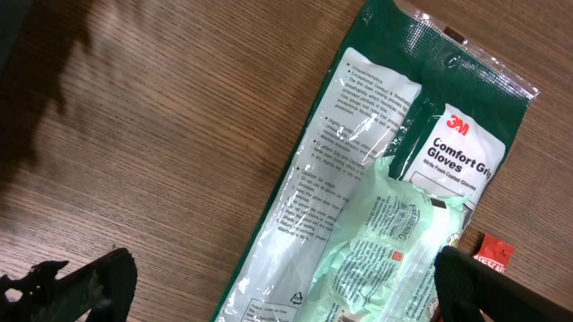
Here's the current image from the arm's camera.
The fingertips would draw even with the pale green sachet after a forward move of 1.9 inches.
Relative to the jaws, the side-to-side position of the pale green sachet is 2.3 inches right.
